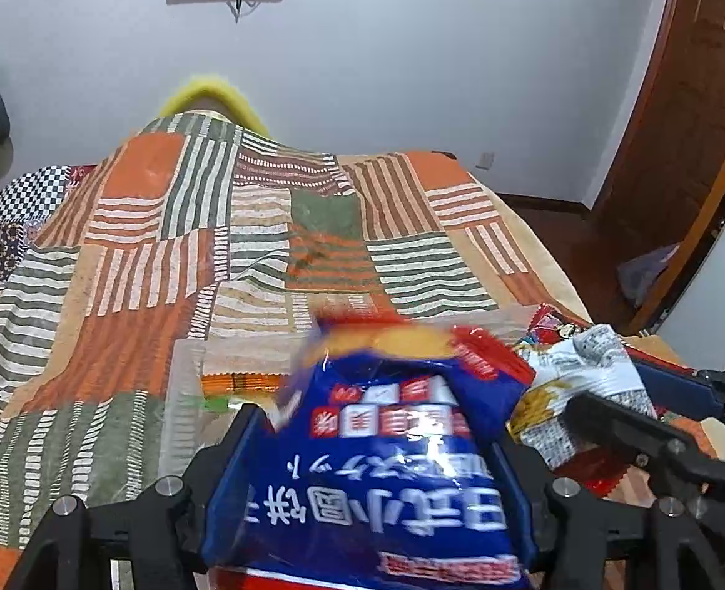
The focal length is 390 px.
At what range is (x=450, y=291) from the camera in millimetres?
452

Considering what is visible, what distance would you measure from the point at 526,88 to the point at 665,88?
2.699 ft

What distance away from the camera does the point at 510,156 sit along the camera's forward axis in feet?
5.666

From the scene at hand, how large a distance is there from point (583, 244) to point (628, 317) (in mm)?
562

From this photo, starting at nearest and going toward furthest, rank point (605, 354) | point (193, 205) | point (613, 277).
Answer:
point (605, 354) < point (193, 205) < point (613, 277)

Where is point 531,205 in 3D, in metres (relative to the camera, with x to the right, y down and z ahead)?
(0.937, -0.505, 1.961)

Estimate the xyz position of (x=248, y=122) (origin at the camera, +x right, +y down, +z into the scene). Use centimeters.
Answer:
(-43.1, -65.1, 130.1)

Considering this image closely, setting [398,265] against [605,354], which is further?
[398,265]

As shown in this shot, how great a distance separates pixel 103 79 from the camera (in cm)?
98.8

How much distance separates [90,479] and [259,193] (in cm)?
42.5

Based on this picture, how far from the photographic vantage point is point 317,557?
74 mm

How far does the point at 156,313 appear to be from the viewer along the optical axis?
366 mm

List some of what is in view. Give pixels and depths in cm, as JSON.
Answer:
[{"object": "blue snack bag", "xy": [382, 470], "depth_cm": 7.8}]

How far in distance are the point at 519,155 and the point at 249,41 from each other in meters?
1.354

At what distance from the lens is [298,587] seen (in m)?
0.071

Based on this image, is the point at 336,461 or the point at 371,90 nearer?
the point at 336,461

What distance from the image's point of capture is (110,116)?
1.091 metres

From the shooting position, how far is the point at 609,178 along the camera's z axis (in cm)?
179.2
